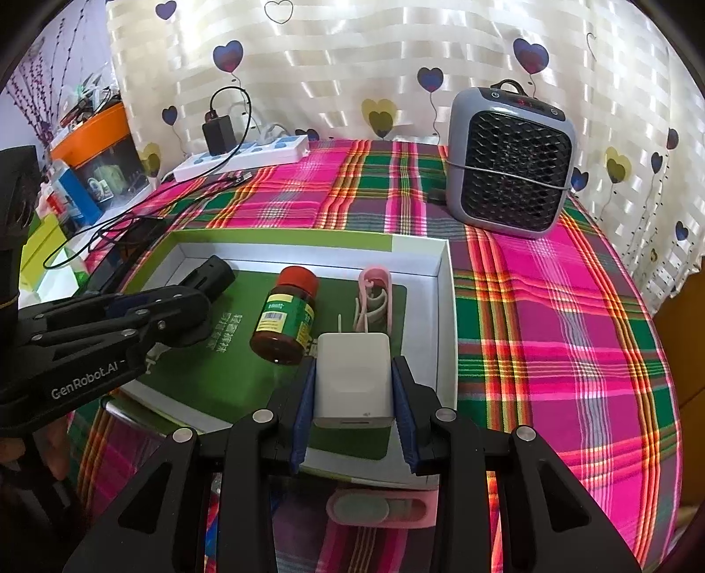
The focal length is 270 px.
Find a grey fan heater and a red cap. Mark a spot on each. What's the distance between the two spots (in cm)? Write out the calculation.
Grey fan heater: at (510, 161), depth ≈ 17.0 cm
Red cap: at (299, 277), depth ≈ 16.3 cm
Gap in the image plane ≈ 18.5 cm
Depth gap = 17.0 − 16.3 = 0.7 cm
Straight-line distance = √(gap in the image plane² + depth gap²) = √(18.5² + 0.7²) = 18.5 cm
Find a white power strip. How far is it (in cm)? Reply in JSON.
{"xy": [285, 150], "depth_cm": 35.4}
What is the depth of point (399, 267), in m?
0.192
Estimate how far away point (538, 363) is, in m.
0.140
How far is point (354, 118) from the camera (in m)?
0.395
